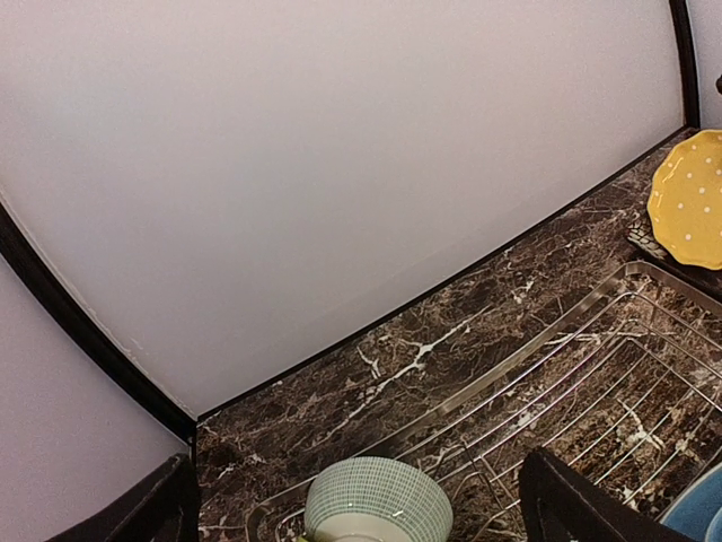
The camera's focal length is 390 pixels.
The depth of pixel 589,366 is 343 mm.
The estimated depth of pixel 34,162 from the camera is 350 mm.
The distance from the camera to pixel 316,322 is 552 mm.
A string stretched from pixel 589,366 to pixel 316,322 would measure 365 mm.
